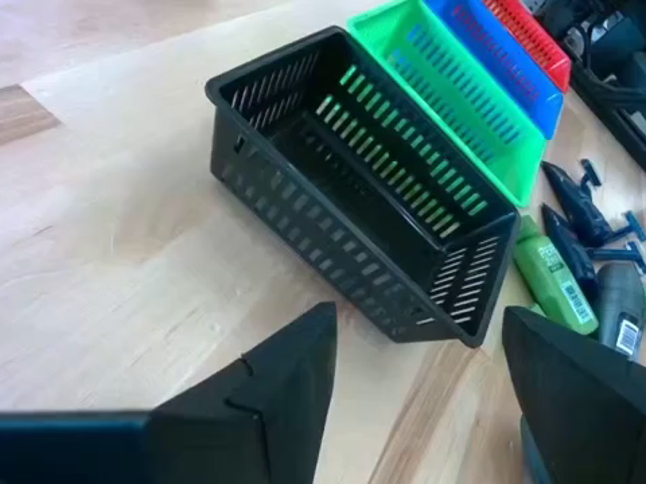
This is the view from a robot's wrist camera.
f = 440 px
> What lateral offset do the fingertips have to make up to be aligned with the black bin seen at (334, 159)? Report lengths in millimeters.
41mm to the left
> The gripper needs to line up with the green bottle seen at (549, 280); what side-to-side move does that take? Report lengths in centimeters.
11.0cm to the right
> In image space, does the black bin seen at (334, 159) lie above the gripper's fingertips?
Yes
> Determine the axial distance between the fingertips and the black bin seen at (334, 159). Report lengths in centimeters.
18.4cm
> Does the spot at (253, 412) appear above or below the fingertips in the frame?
Below
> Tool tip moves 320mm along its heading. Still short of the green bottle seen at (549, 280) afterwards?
No
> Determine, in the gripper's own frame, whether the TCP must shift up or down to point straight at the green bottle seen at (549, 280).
Down
